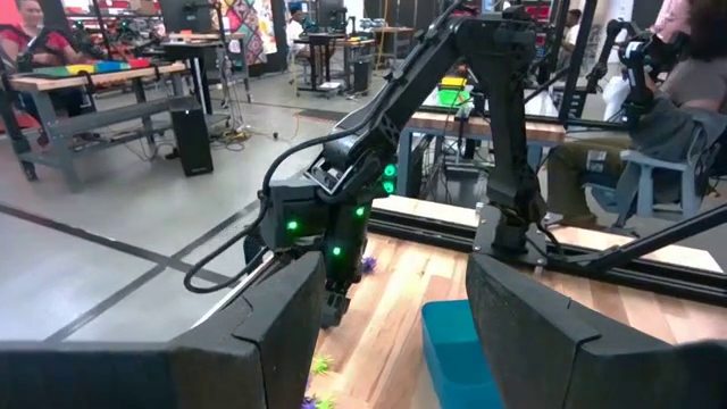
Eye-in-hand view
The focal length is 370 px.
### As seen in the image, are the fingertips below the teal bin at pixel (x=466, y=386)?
No.

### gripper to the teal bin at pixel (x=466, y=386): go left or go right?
Going by the photo, right.

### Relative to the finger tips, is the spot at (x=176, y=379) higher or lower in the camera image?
The spot at (x=176, y=379) is lower in the camera image.

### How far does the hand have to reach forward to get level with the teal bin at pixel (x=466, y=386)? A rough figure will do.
Still 0.20 meters.

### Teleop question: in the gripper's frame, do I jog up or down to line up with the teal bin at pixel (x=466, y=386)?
Shift down.

